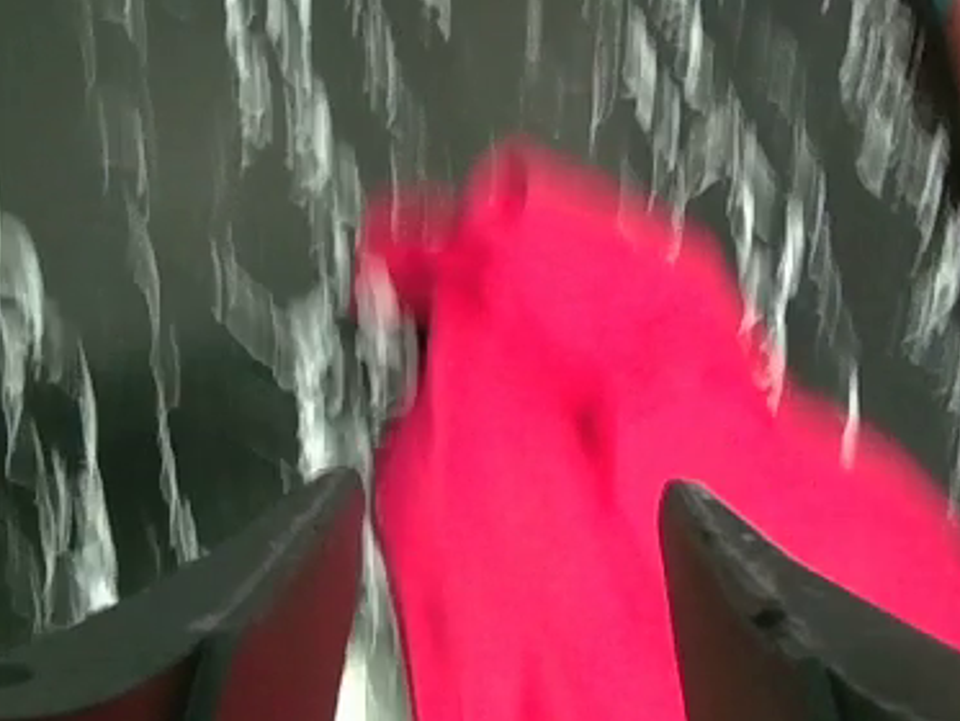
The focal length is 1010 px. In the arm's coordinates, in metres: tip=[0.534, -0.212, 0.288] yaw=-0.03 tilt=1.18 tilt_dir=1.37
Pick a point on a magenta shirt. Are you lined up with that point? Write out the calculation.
Magenta shirt: at (572, 415)
Going straight down, the gripper lands at: (243, 600)
Gap right in the image ≈ 0.124 m
Gap up in the image ≈ 0.079 m
Image right, in the arm's axes = (cos(yaw), sin(yaw)) = (cos(-0.03), sin(-0.03)) = (1.000, -0.030)
Image up, in the arm's axes = (-sin(yaw), cos(yaw)) = (0.030, 1.000)
Move = gap right × image right + gap up × image up = 0.124 × (1.000, -0.030) + 0.079 × (0.030, 1.000) = (0.126, 0.075) m
New position = tip + move = (0.534, -0.212) + (0.126, 0.075) = (0.660, -0.137) m
Distance to move = √(0.126² + 0.075²) = 0.147 m
Lined up (within 0.02 m)? 0.147 ≥ 0.02, so no
